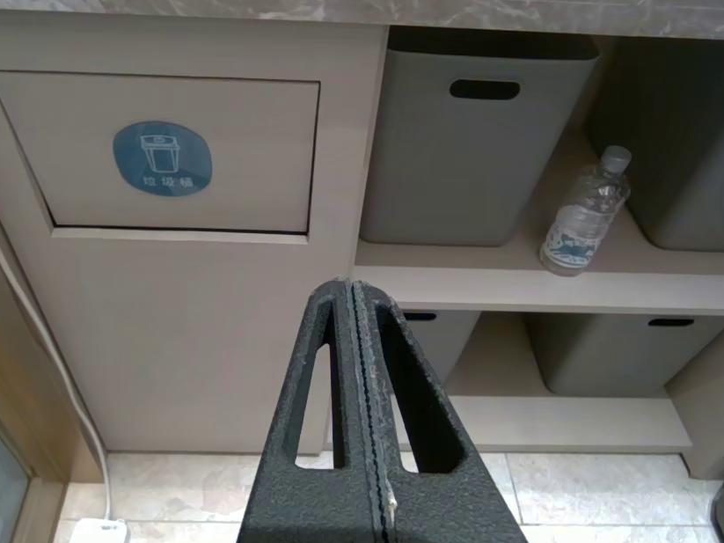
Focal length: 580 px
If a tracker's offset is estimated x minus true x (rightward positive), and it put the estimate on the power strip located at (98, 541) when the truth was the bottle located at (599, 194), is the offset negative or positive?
negative

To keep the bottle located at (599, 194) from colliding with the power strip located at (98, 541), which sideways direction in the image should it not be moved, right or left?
left

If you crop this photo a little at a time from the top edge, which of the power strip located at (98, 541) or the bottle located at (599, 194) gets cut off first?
the bottle

